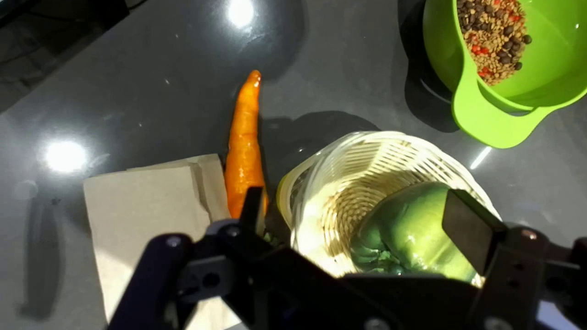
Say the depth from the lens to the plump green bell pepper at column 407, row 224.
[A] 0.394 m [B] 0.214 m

[B] 0.214 m

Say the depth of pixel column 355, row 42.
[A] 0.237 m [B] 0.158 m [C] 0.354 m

[C] 0.354 m

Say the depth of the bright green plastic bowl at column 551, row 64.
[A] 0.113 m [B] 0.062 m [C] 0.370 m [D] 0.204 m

[C] 0.370 m

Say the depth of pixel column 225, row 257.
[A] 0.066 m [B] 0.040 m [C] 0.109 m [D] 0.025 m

[C] 0.109 m

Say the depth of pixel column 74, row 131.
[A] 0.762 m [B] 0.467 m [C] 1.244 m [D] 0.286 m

[D] 0.286 m

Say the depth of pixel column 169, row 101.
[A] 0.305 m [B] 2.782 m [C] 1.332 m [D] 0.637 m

[A] 0.305 m

